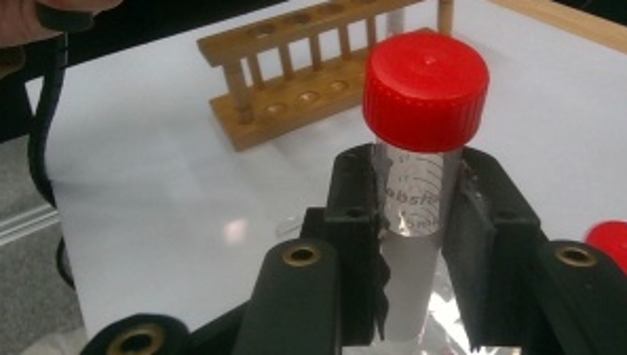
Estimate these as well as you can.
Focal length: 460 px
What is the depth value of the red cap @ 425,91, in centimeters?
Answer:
It's roughly 5.8 centimeters from the lens.
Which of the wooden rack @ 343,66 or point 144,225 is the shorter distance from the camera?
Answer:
Going with point 144,225.
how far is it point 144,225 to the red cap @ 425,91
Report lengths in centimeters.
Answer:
Roughly 30.9 centimeters.
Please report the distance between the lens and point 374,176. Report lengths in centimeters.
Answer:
Looks like 8.1 centimeters.
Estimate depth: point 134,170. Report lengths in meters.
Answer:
0.382 meters.
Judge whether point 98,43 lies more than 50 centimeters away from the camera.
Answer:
yes
